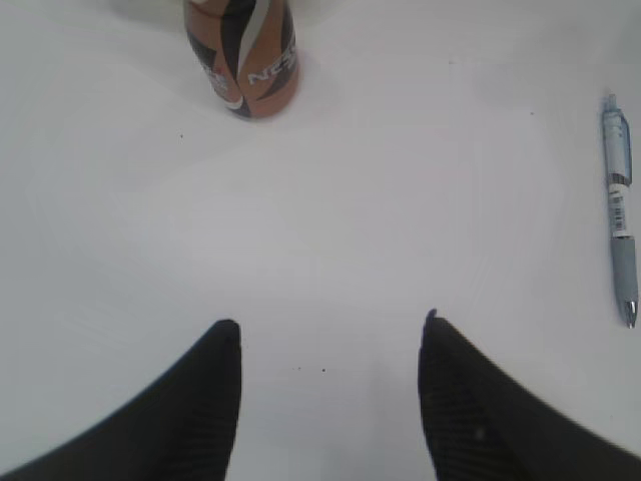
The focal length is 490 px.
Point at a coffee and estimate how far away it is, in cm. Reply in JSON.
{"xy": [245, 60], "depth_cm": 25.5}
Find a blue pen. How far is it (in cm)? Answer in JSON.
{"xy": [621, 225], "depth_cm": 31.2}
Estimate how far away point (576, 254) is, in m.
0.318
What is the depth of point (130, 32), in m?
0.346
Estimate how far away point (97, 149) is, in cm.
33.2
